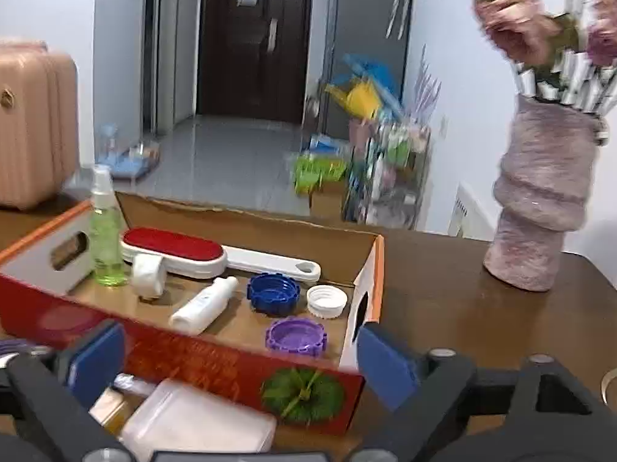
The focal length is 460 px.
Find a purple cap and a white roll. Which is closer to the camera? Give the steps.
Purple cap: pixel (295, 337), depth ~ 38.3 cm
White roll: pixel (148, 276), depth ~ 43.2 cm
Depths: 38.3 < 43.2
Closer to the camera: purple cap
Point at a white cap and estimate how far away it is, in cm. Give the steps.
Location: (327, 301)
Edge pixels: (306, 302), (347, 302)
Span in pixels = 347 - 306 = 41 px
Real span ~ 4.1 cm
Distance from the camera = focal length * real span / span in pixels = 460 * 4.1 / 41 = 46.0 cm
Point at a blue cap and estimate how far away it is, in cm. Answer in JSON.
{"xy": [272, 292], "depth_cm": 45.6}
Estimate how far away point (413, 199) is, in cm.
204.4
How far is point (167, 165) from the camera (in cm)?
336.2
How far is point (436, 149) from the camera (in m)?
1.813
